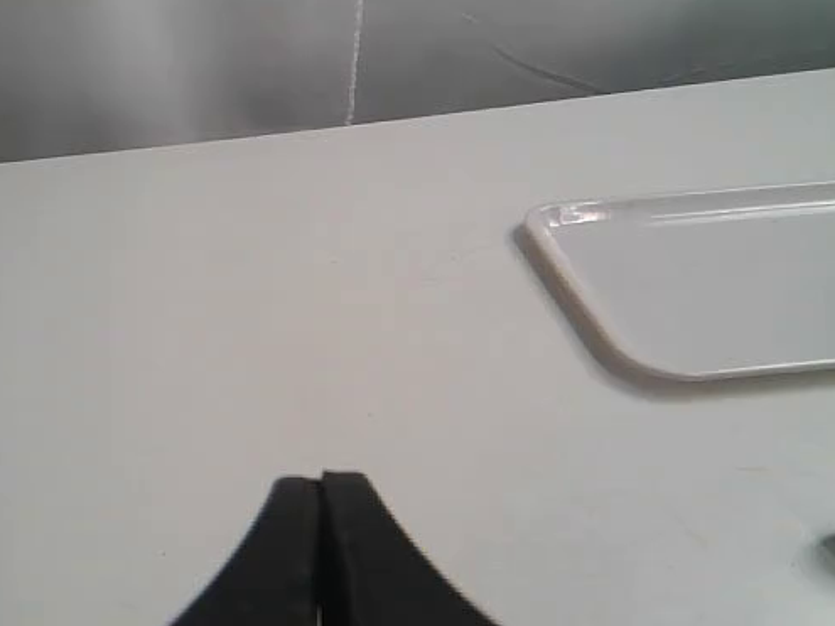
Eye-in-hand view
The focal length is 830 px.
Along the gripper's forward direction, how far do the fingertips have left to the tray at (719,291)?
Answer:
Only counting the approach direction, the tray at (719,291) is forward of the fingertip plane by 321 millimeters.
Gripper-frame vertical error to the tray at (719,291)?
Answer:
The up/down offset of the tray at (719,291) from the tool axis, in the gripper's frame, is 55 millimeters down.
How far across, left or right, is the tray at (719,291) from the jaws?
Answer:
The side offset from the fingertips to the tray at (719,291) works out to 213 millimeters to the right.
